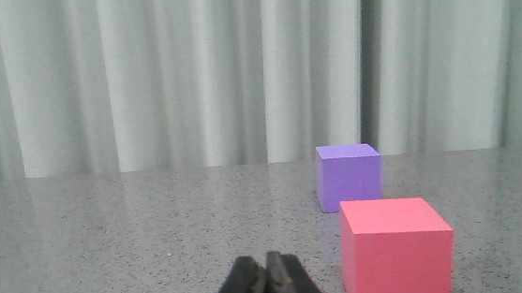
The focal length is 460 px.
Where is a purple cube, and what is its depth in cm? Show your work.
Location: (348, 168)
Edges: (317, 178), (380, 178)
Size in pixels = 380 - 317 = 63 px
Real size ≈ 6.5 cm
Distance = focal length × real size / size in pixels = 460 × 6.5 / 63 = 47.5 cm
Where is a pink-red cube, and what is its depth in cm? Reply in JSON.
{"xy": [395, 240], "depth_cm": 28.0}
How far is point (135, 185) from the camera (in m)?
0.635
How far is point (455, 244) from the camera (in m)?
0.394
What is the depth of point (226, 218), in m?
0.489
